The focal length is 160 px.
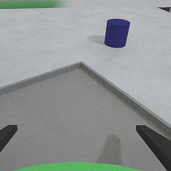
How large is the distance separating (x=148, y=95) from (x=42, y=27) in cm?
31.6

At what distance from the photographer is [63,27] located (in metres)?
0.418

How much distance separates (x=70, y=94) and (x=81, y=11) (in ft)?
1.420

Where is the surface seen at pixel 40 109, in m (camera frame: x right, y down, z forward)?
(-0.051, 0.028, 0.182)

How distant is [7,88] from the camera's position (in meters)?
0.198

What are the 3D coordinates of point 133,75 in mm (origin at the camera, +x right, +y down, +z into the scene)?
(74, -16, 254)

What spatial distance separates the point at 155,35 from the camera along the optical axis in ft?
1.292

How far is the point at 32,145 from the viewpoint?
0.147 metres

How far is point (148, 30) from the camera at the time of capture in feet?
1.378

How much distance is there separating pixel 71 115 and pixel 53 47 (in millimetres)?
187

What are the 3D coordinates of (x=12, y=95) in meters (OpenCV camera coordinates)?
(-0.092, 0.012, 0.199)

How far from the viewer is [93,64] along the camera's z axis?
275mm

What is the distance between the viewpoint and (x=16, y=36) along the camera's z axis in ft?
1.176

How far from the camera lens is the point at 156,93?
0.726 feet

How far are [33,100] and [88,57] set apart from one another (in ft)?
0.459

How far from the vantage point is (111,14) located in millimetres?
536

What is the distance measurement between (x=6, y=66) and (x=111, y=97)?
6.86 inches
